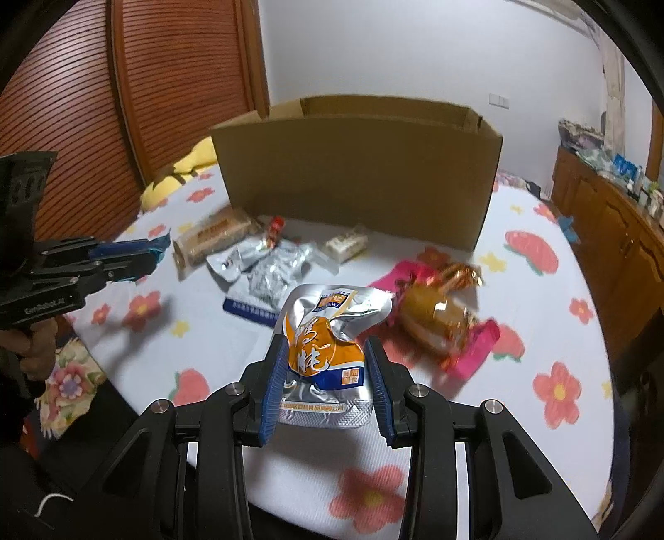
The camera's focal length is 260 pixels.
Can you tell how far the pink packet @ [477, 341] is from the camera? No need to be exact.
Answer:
15cm.
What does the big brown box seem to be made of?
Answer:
cardboard
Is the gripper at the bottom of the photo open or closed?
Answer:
The gripper is open.
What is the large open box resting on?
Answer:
the table with the flowered cloth
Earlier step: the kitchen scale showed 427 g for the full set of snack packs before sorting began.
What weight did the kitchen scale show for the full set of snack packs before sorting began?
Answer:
The scale showed 427 g.
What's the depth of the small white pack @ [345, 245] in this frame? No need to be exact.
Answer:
23cm.
